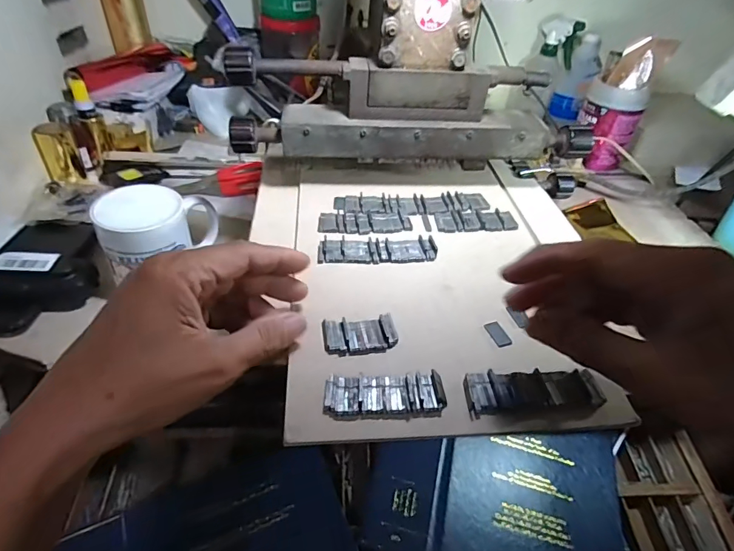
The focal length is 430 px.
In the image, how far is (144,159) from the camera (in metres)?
0.615

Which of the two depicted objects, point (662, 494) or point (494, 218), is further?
point (662, 494)

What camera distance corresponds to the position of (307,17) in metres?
0.714

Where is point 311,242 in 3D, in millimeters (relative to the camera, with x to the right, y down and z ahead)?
(-47, -28, 362)

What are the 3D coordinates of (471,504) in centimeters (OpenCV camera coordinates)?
(12.2, 26.7, 49.8)

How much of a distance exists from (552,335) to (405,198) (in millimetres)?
221

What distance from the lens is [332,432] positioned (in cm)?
23.7

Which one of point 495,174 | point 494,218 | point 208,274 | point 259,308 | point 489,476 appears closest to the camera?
point 208,274

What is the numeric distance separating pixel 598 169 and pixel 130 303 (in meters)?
0.747

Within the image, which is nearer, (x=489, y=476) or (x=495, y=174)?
(x=495, y=174)

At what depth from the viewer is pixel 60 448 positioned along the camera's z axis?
17.9 centimetres

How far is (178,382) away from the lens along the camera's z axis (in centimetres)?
20.6

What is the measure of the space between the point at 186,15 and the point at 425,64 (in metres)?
0.589

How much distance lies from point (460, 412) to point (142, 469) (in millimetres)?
455

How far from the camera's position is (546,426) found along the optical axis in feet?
0.820

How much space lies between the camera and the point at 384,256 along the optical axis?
0.345 m

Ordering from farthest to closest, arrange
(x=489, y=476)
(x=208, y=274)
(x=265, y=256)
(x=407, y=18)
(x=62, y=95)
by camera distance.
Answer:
(x=62, y=95)
(x=489, y=476)
(x=407, y=18)
(x=265, y=256)
(x=208, y=274)

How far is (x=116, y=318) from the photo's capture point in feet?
0.677

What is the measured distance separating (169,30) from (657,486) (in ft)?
3.348

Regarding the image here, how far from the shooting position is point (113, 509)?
48.8 centimetres

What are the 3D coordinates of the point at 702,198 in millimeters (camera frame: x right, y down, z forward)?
(620, -143, 788)

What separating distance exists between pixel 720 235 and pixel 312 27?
70.8cm

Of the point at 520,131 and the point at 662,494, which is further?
the point at 662,494
